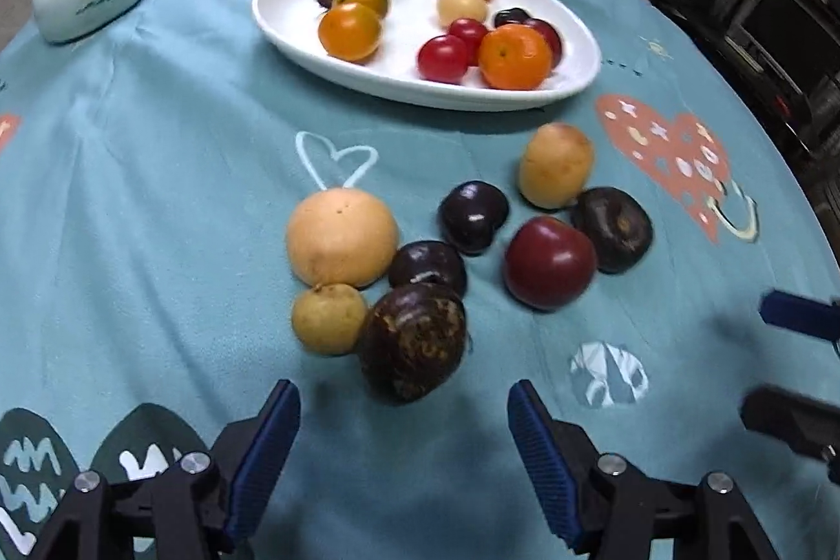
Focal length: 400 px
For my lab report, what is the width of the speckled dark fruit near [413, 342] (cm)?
4.1
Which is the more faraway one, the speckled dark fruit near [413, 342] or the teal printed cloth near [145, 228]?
teal printed cloth
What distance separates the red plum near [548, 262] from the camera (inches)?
5.8
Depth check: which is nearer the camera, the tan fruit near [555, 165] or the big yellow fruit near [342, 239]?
big yellow fruit
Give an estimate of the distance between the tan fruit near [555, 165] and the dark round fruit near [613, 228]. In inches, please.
1.7
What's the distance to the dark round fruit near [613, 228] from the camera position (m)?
0.173
